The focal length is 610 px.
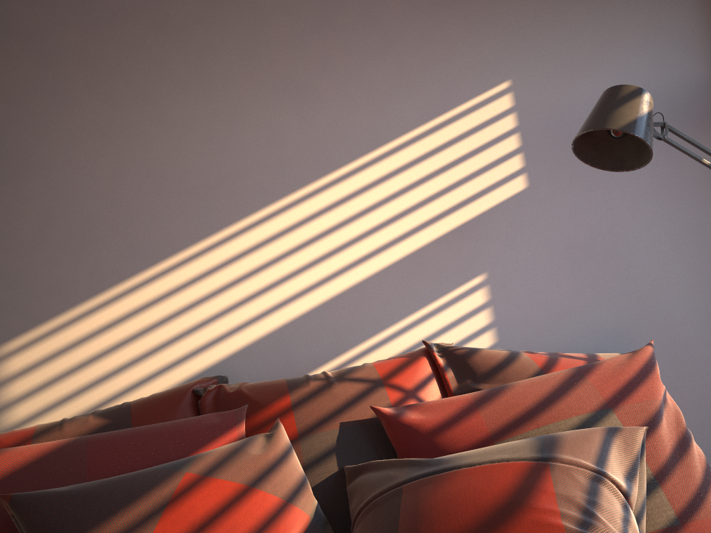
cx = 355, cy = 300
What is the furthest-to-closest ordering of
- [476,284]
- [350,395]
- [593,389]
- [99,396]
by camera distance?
[476,284], [99,396], [350,395], [593,389]

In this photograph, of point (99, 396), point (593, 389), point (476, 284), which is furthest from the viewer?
point (476, 284)

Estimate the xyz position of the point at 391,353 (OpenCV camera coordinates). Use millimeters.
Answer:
(117, 171, 1977)

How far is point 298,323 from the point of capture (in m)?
1.95

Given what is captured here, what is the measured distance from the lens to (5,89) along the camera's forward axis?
1.89 meters

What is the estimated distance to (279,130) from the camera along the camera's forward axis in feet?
6.52

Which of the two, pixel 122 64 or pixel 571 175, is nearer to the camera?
pixel 122 64

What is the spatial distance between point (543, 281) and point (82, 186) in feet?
4.95

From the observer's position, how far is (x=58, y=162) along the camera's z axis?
189 centimetres

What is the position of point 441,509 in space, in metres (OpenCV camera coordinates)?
(0.15, 0.36, 1.07)

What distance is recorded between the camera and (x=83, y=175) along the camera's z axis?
190cm

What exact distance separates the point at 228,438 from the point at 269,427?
0.12 meters

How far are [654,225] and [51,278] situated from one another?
198cm

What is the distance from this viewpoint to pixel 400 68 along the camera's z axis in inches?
80.9

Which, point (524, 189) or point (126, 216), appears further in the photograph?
point (524, 189)

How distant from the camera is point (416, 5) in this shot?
2078 mm

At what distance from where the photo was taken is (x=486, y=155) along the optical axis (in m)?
2.07

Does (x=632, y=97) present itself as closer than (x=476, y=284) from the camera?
Yes

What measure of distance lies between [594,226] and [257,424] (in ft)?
4.32

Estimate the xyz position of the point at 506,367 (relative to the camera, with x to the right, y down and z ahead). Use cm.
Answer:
(42, 19, 171)

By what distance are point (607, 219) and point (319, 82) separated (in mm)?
1078

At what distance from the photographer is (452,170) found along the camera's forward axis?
2.05 m

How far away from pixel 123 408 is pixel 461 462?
3.11 ft
